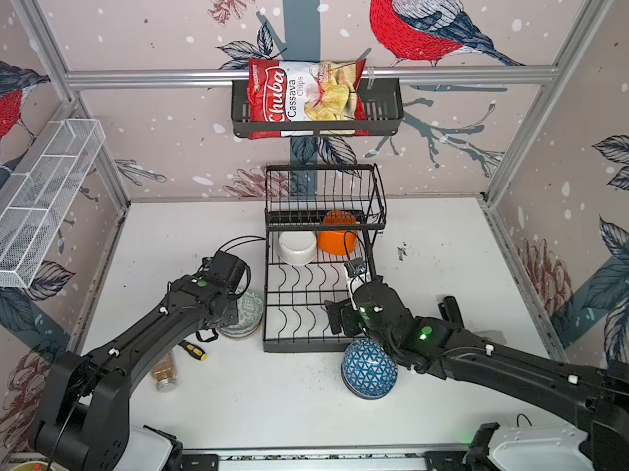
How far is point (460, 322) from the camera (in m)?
0.930
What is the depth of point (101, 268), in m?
1.134
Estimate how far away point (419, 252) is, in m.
1.093
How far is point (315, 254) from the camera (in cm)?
106.0
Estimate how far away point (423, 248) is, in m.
1.105
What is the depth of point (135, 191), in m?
1.257
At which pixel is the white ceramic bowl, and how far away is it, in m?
(293, 247), 1.022 m
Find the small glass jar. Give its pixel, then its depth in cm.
(164, 372), 83.7 cm
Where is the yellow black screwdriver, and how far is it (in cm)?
(192, 349), 89.4 cm
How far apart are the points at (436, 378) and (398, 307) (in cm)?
11.6
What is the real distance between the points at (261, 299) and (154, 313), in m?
0.378
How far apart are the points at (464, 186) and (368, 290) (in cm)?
78.9
